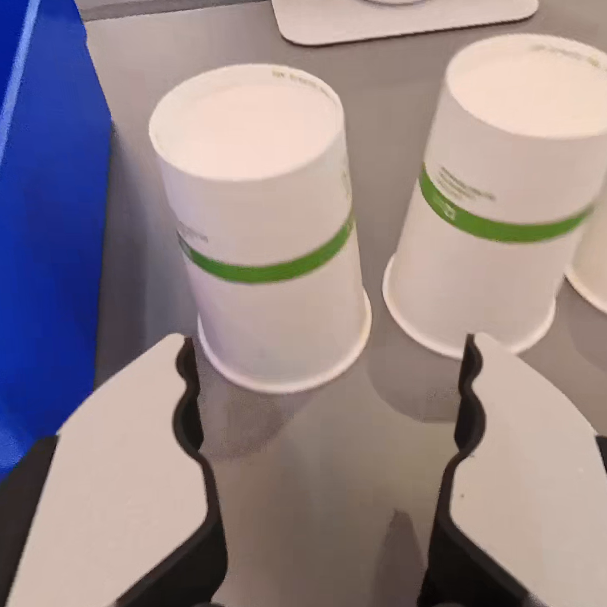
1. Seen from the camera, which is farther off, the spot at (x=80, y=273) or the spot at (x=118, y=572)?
The spot at (x=80, y=273).
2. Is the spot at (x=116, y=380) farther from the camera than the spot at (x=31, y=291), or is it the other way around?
The spot at (x=31, y=291).
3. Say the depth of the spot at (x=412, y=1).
43.7 cm.
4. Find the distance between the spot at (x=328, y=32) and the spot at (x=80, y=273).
30.7 cm.
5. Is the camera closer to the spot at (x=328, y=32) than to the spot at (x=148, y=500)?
No.
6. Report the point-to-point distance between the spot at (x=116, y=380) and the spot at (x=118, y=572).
5.0 cm.
